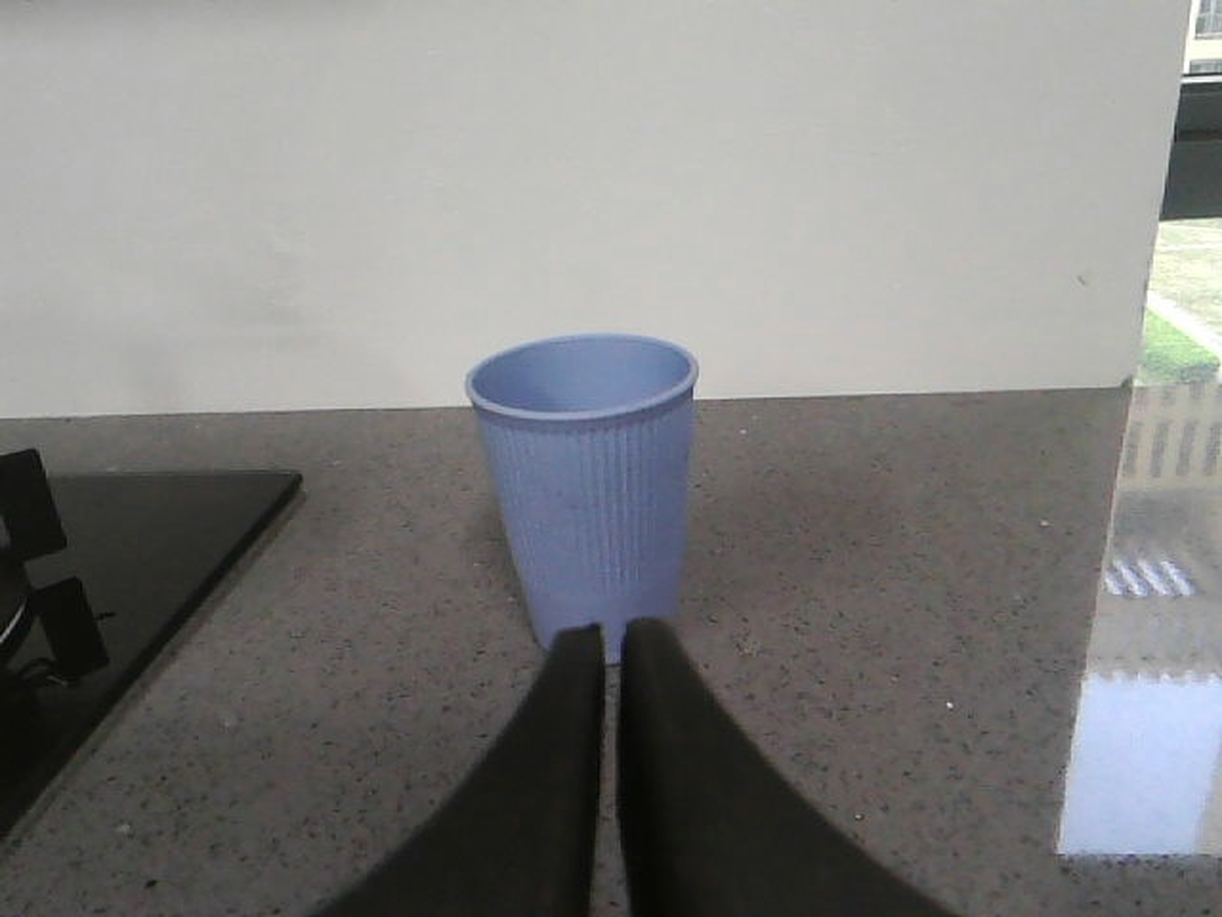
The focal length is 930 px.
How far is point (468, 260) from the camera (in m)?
0.555
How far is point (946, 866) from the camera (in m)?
0.262
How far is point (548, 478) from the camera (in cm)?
30.4
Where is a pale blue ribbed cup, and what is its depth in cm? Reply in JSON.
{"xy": [585, 488], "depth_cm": 30.4}
